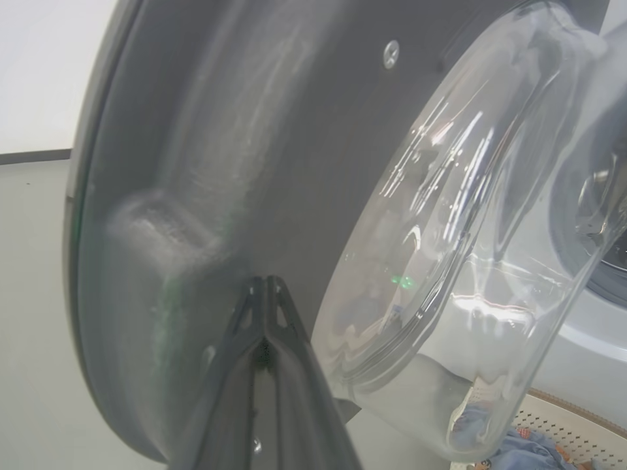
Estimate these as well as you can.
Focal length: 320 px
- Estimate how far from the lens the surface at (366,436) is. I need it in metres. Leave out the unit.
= 0.551
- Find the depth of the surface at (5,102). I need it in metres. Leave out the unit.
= 0.990
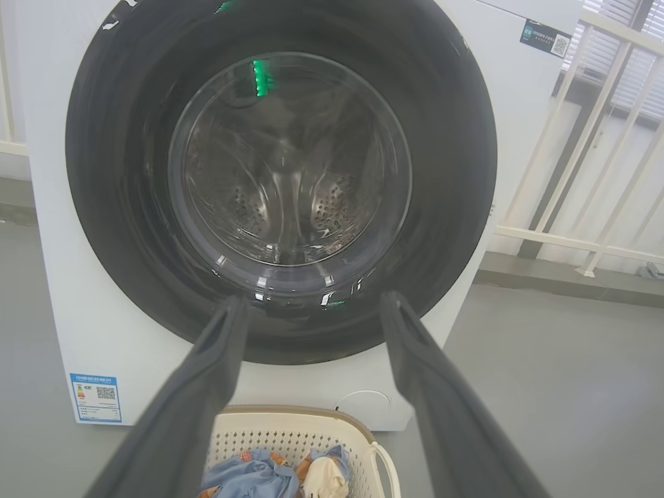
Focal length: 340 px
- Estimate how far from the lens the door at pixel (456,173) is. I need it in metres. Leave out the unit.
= 0.408
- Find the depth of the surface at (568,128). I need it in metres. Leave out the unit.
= 1.442
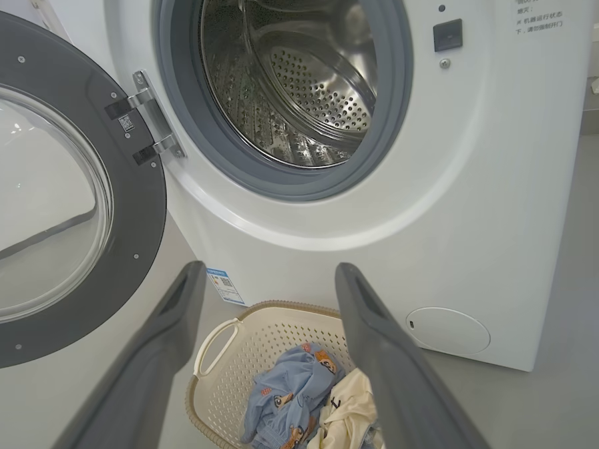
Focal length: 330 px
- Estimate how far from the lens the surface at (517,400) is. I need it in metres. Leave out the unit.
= 0.470
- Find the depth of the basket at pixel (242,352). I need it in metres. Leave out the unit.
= 0.549
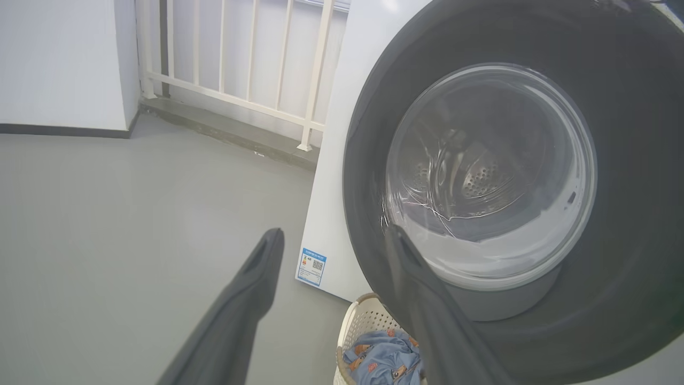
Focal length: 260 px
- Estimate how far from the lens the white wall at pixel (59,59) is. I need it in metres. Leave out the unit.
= 1.070
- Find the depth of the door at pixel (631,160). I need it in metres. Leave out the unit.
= 0.374
